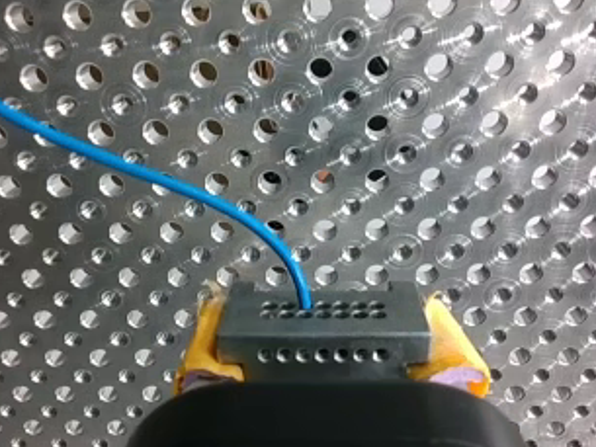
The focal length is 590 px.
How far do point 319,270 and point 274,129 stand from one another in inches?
2.34

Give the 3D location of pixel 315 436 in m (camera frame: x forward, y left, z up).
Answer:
(0.076, -0.002, -0.028)

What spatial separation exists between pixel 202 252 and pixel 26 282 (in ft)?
0.247

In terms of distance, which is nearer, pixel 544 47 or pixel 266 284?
pixel 544 47

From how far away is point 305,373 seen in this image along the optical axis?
113 mm

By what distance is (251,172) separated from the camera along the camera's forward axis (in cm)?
22.0

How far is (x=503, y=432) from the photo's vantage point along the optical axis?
79mm

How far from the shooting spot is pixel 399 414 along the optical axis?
79 millimetres

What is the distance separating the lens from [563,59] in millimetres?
197

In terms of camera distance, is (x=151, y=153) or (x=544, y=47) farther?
(x=151, y=153)

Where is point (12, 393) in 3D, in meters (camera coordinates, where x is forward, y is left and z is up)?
(0.271, 0.130, -0.078)

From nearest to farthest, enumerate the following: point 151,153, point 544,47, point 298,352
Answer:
point 298,352
point 544,47
point 151,153

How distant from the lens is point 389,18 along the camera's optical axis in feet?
0.639

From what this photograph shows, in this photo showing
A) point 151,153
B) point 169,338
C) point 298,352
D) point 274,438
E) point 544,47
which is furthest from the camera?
point 169,338

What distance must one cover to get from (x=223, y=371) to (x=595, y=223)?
16.7 cm

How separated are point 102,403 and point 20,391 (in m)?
0.039

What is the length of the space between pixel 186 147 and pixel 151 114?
0.055 feet

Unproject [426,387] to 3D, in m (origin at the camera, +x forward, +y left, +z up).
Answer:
(0.083, -0.018, -0.023)

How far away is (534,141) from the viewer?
208 mm

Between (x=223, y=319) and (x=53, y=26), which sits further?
(x=53, y=26)

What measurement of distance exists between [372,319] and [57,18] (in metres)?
0.156

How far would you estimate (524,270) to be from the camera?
0.754 feet

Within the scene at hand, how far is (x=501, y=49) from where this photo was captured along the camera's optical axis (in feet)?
0.644
